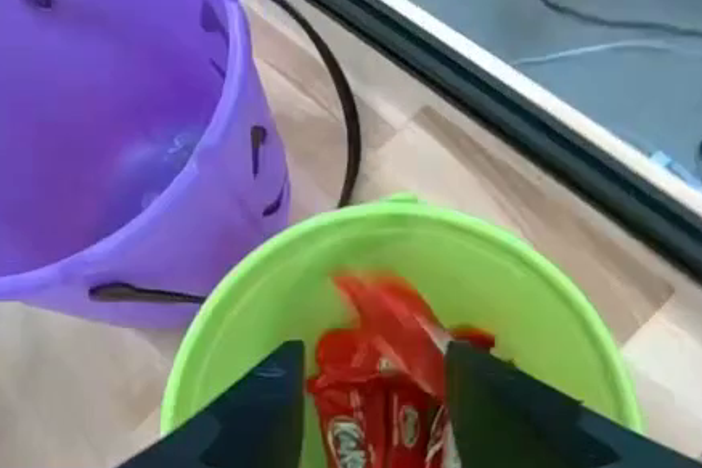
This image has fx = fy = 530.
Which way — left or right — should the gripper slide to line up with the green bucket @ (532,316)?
right

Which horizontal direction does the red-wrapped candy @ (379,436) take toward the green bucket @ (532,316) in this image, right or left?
right

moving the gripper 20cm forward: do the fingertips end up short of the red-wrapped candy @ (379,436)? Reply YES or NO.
NO

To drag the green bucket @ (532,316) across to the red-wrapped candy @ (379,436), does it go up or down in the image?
down

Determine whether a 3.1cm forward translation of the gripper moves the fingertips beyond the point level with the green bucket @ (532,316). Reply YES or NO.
NO

